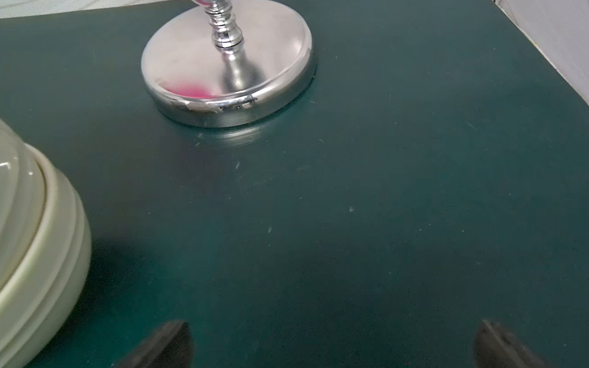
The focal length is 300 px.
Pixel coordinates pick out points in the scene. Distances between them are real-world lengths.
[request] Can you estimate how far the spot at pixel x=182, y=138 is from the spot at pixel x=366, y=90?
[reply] 159 mm
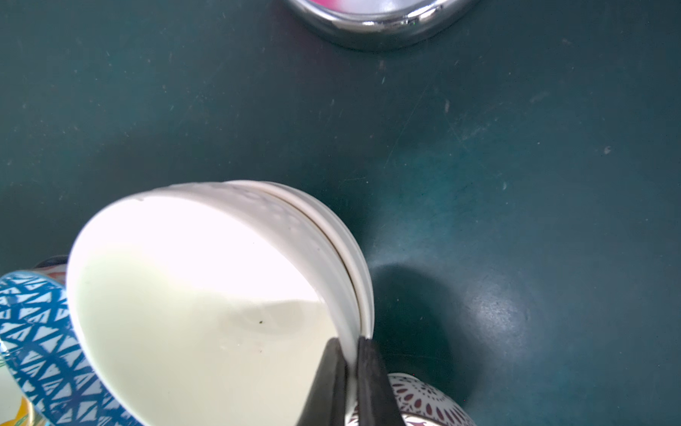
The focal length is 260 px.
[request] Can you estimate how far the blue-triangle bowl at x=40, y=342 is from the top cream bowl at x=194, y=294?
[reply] 135 mm
